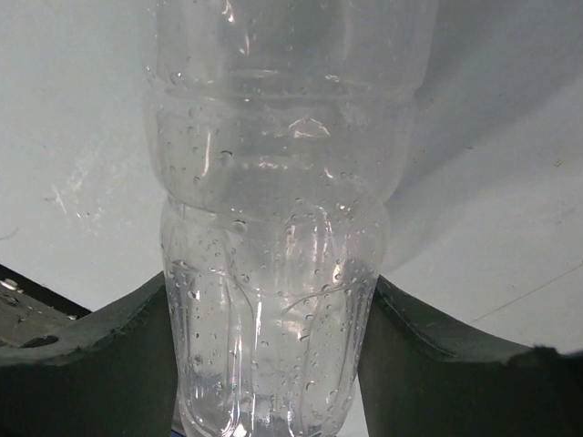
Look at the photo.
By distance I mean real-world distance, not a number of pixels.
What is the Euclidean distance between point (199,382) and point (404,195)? Somewhere around 9.9cm.
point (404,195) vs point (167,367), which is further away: Probably point (404,195).
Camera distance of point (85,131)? The camera is 13.5cm from point (85,131).
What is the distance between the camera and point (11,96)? Looks like 12.7cm.
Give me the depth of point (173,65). That's 12.1cm.
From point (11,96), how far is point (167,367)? That's roughly 10.5cm.
